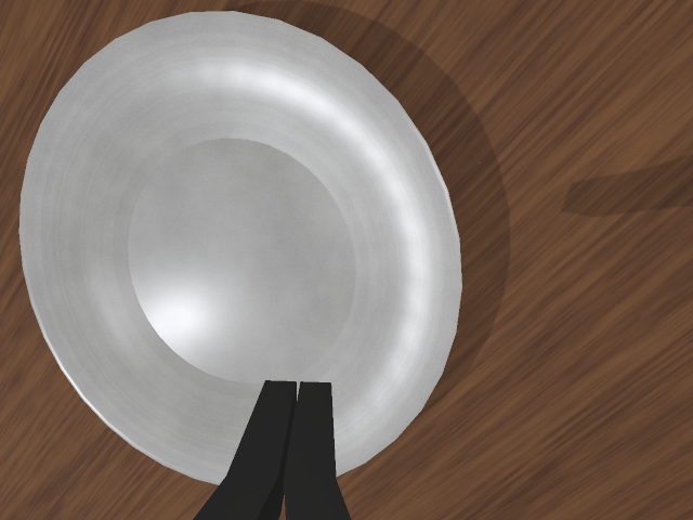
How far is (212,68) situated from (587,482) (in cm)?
25.0

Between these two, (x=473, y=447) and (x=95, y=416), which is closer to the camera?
(x=473, y=447)

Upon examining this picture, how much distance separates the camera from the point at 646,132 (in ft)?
0.499

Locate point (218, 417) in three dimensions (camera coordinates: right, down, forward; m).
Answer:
(-0.068, 0.084, 0.210)

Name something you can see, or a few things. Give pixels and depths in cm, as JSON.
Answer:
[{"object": "plate", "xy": [237, 238], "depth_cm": 19.6}]

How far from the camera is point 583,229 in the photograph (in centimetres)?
16.3

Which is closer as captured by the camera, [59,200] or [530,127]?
[530,127]

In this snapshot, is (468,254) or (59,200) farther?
(59,200)

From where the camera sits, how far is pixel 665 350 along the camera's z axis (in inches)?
6.47

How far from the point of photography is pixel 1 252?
238 millimetres

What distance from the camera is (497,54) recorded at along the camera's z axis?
0.159m

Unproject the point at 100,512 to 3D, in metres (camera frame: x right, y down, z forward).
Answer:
(-0.162, 0.166, 0.260)

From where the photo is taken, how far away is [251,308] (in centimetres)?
20.1

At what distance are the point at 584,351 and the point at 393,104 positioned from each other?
0.132 metres

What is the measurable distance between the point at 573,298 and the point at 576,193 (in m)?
0.044

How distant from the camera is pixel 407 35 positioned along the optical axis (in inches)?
6.50

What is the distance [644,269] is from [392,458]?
5.70 inches

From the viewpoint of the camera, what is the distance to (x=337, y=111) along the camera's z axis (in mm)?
162
